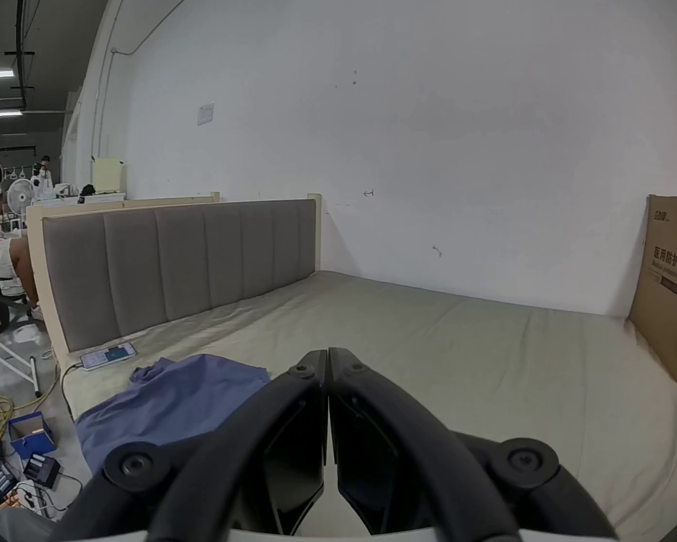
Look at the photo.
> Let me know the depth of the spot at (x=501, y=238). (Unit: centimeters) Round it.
95 centimeters
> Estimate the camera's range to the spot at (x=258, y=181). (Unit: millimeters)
1553 millimeters
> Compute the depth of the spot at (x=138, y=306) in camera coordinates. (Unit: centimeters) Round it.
65 centimeters
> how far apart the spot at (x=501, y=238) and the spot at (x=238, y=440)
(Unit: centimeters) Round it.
113 centimeters
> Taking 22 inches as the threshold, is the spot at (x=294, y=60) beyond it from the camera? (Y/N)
Y
